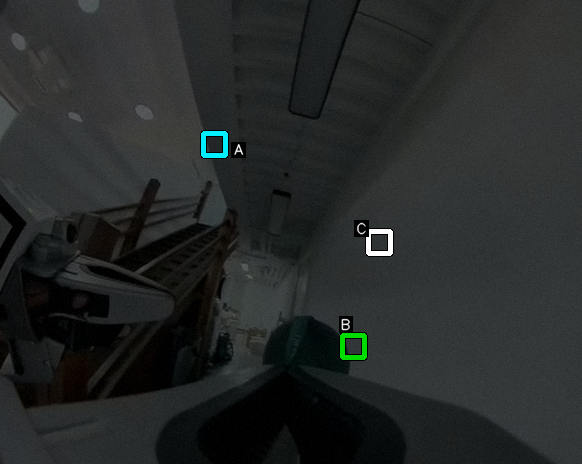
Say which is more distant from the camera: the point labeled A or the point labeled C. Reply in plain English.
That's the point labeled A.
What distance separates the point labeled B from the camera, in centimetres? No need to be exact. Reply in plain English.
That's 101 centimetres.
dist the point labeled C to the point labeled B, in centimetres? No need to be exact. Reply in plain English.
They're about 61 centimetres apart.
